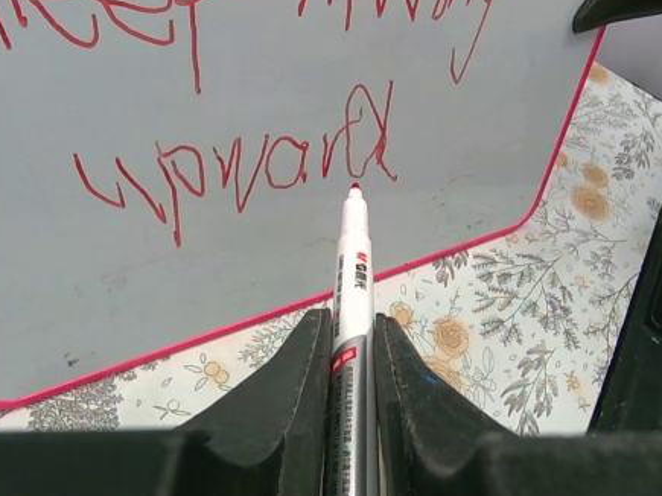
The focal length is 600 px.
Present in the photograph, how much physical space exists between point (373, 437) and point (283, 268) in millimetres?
274

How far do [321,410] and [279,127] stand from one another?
226 millimetres

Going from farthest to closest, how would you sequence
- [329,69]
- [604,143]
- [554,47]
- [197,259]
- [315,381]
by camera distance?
[604,143]
[554,47]
[197,259]
[329,69]
[315,381]

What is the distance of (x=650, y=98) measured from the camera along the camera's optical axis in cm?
67.5

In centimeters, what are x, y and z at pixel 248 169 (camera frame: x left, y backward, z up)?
(4.3, -31.5, 4.1)

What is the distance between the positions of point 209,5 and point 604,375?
0.37 metres

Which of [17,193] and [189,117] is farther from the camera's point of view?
[189,117]

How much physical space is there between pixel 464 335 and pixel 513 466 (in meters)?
0.41

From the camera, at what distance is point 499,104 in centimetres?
39.2

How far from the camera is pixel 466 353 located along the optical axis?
0.42 metres

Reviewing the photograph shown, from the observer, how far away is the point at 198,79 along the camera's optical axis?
27.0 centimetres

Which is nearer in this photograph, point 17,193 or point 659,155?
point 17,193

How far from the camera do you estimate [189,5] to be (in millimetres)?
248

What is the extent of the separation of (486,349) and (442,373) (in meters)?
0.04

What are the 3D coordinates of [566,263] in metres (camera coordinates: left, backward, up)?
(-0.199, -0.492, -0.013)

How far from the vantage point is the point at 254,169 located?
317 millimetres

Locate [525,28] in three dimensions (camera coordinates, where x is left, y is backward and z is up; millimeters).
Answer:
(-119, -360, 135)

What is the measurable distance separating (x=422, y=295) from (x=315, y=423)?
35.6cm

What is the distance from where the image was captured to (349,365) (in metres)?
0.12

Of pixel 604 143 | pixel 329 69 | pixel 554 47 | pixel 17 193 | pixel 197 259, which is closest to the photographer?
pixel 17 193

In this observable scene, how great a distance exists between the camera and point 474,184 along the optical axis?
0.43 meters

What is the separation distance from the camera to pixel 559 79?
1.340 feet

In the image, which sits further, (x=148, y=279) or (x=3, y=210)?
(x=148, y=279)
